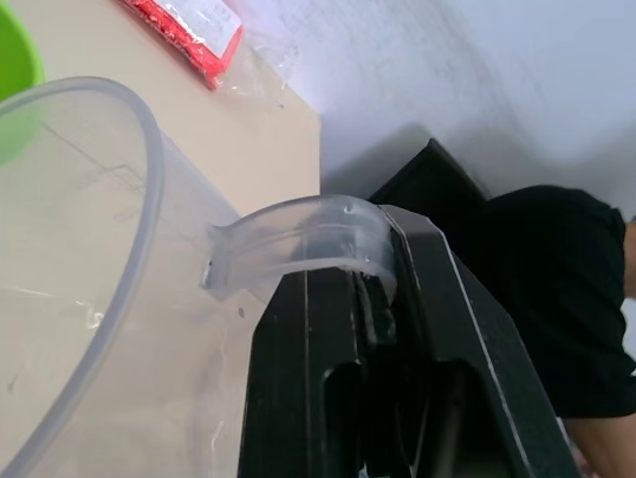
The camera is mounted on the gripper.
(1) Looking at this photo, what's the depth of the point at (402, 172)? Round it.
Solution: ~30 inches
(2) Looking at this photo, what's the depth of the point at (467, 128)? Round it.
Solution: ~31 inches
(3) Looking at this photo, what's the depth of the point at (310, 75)? Round it.
Solution: ~27 inches
(4) Looking at this photo, what's the depth of the point at (542, 152)? Round it.
Solution: ~32 inches
(5) Looking at this photo, what's the depth of the point at (407, 6)? Round it.
Solution: ~25 inches
(6) Looking at this photo, what's the depth of the point at (312, 81)? Round it.
Solution: ~27 inches
